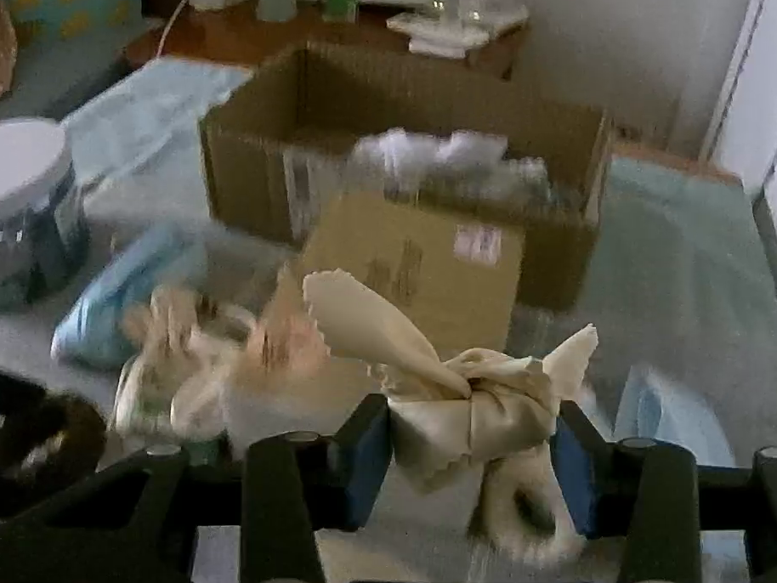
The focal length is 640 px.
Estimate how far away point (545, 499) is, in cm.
22.0
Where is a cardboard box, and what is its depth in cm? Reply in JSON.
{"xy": [449, 271], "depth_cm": 26.6}
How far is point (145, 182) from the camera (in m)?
0.394
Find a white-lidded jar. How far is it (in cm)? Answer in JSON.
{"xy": [0, 202], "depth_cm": 25.2}
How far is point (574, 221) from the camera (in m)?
0.304
